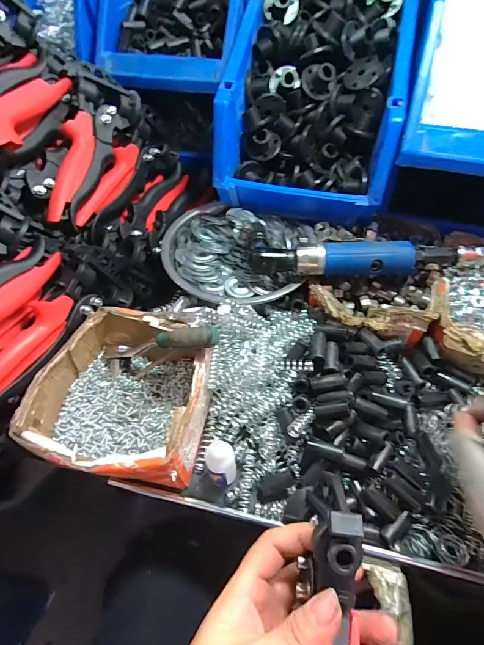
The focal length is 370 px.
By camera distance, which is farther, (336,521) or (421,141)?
(421,141)

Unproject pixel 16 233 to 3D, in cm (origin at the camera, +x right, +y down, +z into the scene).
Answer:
(-21.0, -8.3, 34.8)

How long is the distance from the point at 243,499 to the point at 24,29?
549 millimetres

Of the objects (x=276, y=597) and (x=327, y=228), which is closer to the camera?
(x=276, y=597)

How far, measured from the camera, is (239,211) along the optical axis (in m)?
0.49

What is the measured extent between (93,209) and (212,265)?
158 mm

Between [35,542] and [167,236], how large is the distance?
82.0 centimetres

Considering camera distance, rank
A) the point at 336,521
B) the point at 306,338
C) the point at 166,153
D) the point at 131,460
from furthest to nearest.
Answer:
the point at 166,153
the point at 306,338
the point at 131,460
the point at 336,521

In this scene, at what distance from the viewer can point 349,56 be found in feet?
1.51

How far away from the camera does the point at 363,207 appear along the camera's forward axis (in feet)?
1.44

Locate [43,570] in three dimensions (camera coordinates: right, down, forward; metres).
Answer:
(-0.454, 0.568, 0.857)

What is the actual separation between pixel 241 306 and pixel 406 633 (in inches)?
11.65

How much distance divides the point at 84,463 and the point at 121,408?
0.10m

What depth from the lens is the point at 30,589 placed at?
70.5 centimetres

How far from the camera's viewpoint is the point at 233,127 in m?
0.45

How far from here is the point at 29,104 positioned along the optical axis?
1.332ft

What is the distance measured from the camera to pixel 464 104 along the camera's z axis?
458 millimetres

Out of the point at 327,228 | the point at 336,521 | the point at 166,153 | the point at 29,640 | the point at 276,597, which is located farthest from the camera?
the point at 29,640

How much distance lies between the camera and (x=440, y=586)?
0.46m

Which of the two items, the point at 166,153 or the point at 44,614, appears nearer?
the point at 166,153

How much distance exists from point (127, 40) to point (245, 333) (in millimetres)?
467

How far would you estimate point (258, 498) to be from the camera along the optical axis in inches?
13.65

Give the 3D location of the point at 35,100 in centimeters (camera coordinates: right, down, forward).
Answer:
(-22.7, -24.4, 41.2)
